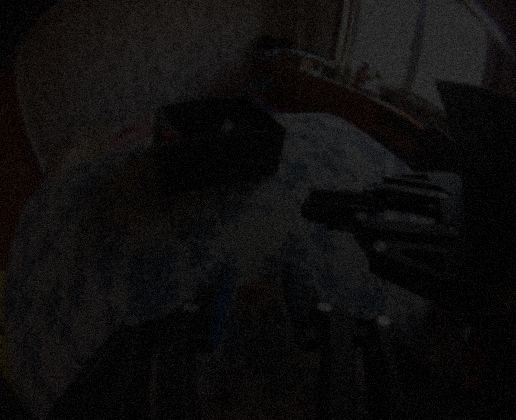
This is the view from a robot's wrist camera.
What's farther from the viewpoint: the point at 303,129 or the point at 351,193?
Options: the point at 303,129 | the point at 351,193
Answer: the point at 303,129
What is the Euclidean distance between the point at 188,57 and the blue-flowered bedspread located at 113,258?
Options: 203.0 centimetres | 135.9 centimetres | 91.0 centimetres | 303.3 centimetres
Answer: 203.0 centimetres
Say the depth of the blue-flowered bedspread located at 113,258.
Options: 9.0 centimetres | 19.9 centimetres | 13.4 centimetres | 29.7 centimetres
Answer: 13.4 centimetres
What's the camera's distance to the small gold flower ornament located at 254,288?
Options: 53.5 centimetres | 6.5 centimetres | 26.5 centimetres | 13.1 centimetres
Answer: 13.1 centimetres
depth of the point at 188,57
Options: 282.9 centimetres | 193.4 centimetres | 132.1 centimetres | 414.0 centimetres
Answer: 132.1 centimetres
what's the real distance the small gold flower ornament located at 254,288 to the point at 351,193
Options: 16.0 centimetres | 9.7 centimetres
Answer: 9.7 centimetres
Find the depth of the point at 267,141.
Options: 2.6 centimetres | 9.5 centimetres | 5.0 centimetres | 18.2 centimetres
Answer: 18.2 centimetres
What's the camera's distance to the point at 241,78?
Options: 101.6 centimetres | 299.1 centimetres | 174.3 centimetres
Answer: 174.3 centimetres
